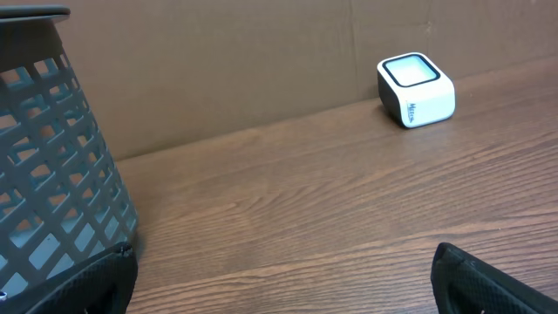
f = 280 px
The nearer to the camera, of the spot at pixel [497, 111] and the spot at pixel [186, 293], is the spot at pixel [186, 293].
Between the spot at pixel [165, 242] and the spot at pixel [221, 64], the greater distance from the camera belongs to the spot at pixel [221, 64].
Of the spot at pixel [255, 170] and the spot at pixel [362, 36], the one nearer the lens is the spot at pixel [255, 170].
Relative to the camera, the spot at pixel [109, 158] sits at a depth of 317 millimeters.
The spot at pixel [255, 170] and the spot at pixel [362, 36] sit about 341 millimeters from each other.
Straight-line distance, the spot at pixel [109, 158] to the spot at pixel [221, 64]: 333 millimeters.
